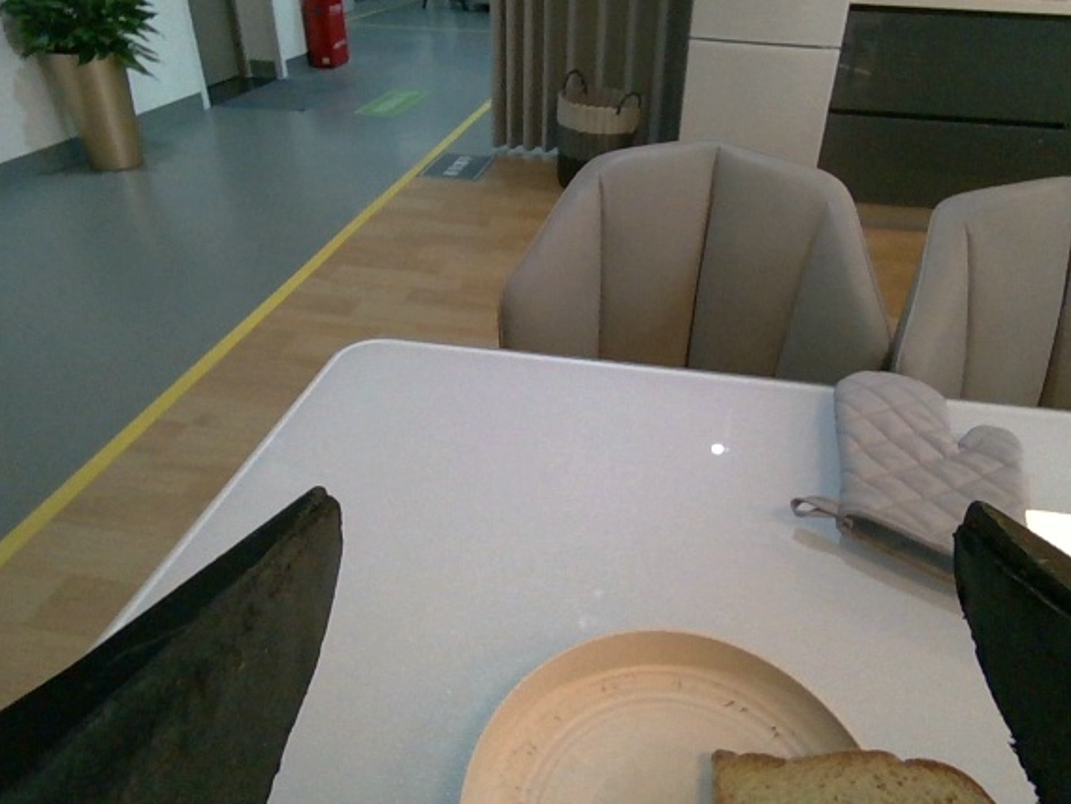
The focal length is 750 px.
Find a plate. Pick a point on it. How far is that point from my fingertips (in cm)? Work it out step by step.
Where the fingertips would meet: pixel (641, 520), depth ~ 10.2 cm
Plate: pixel (633, 720), depth ~ 43.8 cm
Ahead = object depth - fingertip depth = 43.8 - 10.2 = 33.6 cm
Right of the fingertips ~ 2.5 cm
Down from the fingertips ~ 18.9 cm
Straight-line distance = sqrt(ahead**2 + right**2 + down**2) = sqrt(33.6**2 + 2.5**2 + 18.9**2) = 38.6 cm
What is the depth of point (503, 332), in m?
0.897
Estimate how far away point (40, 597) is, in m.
1.376
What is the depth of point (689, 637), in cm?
45.7
